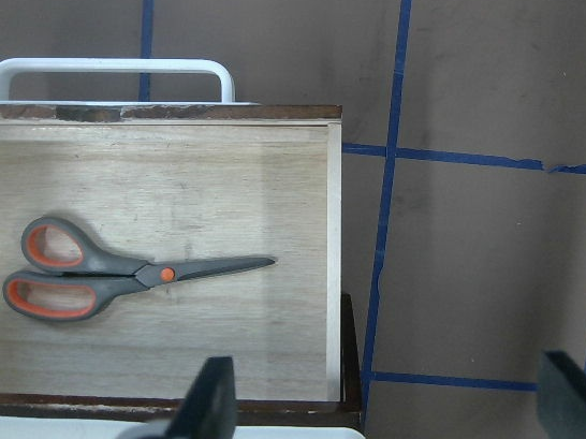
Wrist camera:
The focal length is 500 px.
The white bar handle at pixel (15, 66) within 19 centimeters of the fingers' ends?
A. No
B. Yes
A. No

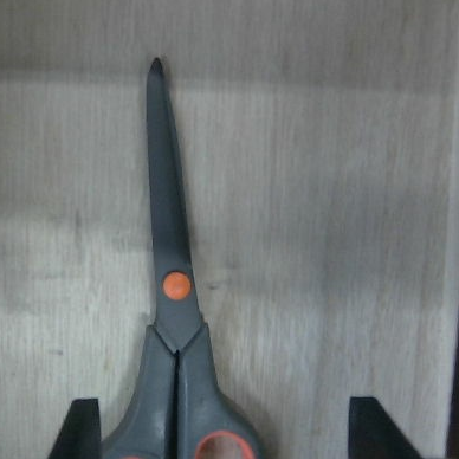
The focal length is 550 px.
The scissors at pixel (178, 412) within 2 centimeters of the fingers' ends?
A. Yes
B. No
B. No

